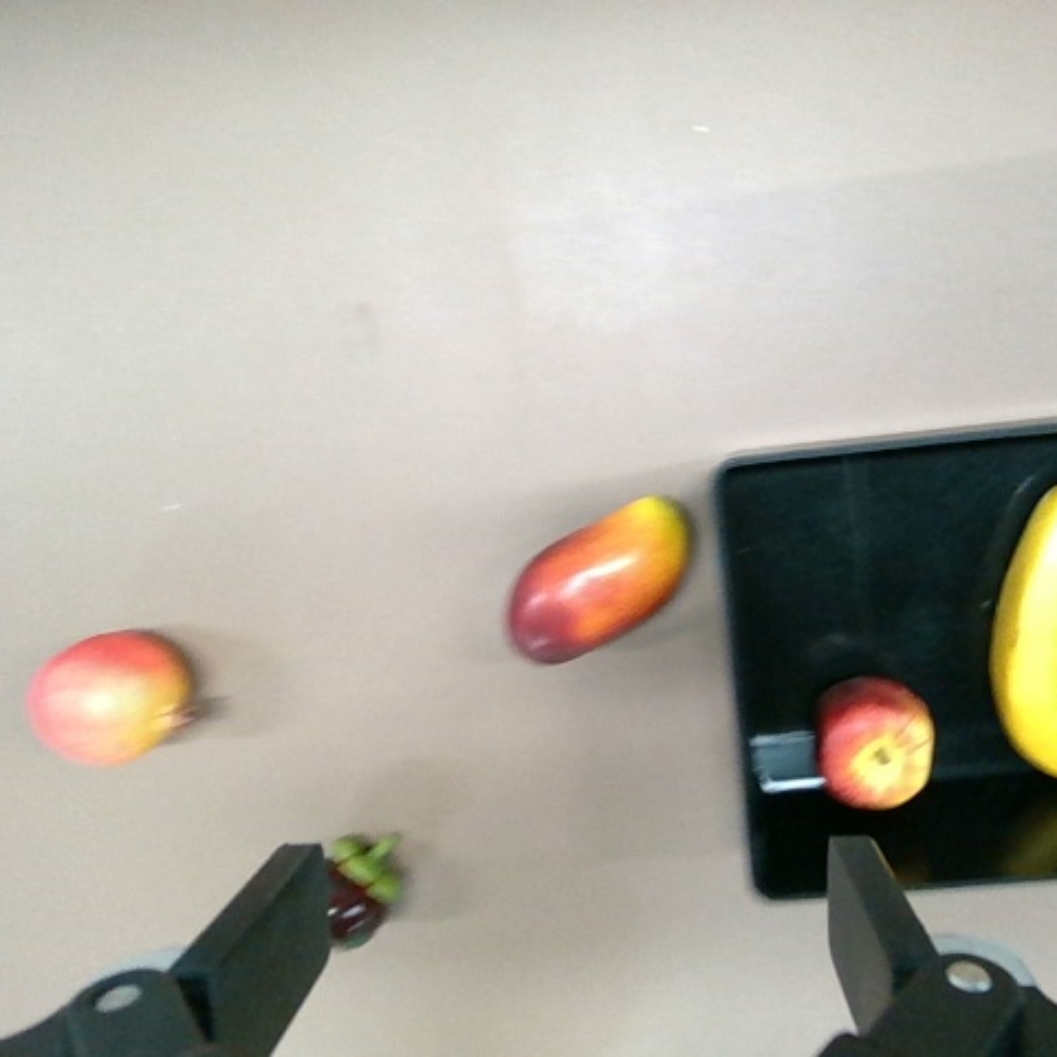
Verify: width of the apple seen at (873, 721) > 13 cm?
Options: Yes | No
No
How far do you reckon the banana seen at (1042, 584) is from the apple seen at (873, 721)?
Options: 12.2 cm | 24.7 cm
12.2 cm
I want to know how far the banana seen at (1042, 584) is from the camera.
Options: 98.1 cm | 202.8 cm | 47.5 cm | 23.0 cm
47.5 cm
